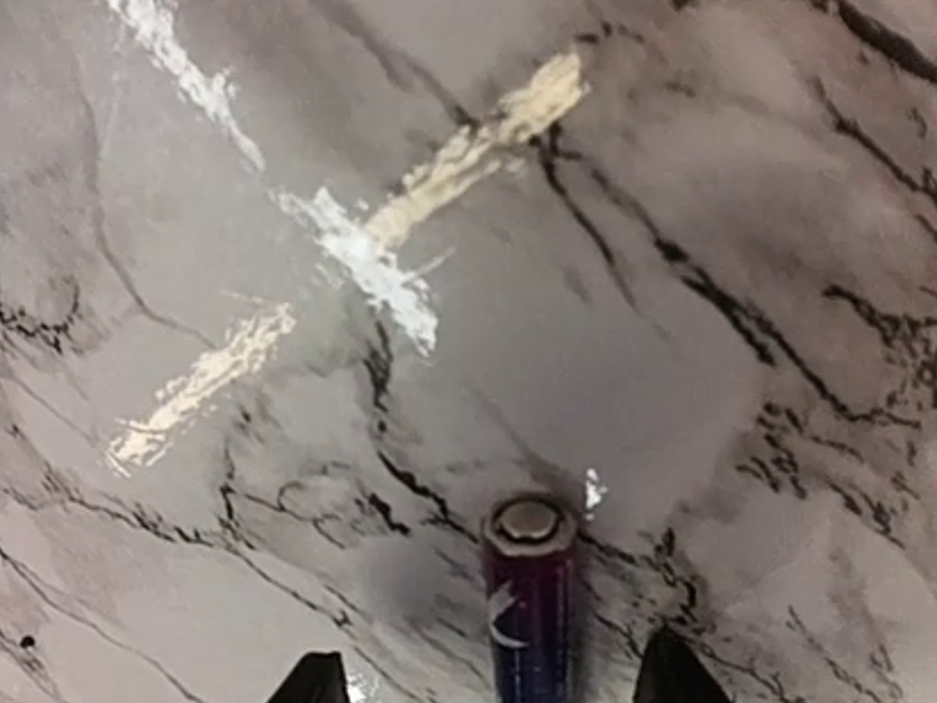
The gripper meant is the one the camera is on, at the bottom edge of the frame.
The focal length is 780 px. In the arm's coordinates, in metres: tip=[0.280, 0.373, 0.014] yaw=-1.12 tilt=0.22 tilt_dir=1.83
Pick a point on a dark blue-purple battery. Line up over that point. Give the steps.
Dark blue-purple battery: at (528, 533)
Going straight down, the gripper lands at: (495, 680)
Error right in the image ≈ 0.004 m
Error up in the image ≈ 0.029 m
Image right, in the arm's axes = (cos(yaw), sin(yaw)) = (cos(-1.12), sin(-1.12)) = (0.436, -0.900)
Image up, in the arm's axes = (-sin(yaw), cos(yaw)) = (0.900, 0.436)
Move = error right × image right + error up × image up = 0.004 × (0.436, -0.900) + 0.029 × (0.900, 0.436) = (0.028, 0.009) m
Goal = tip + move = (0.280, 0.373) + (0.028, 0.009) = (0.308, 0.382) m
Distance to move = √(0.028² + 0.009²) = 0.029 m
Already lined up (within 0.02 m)? 0.029 ≥ 0.02, so no
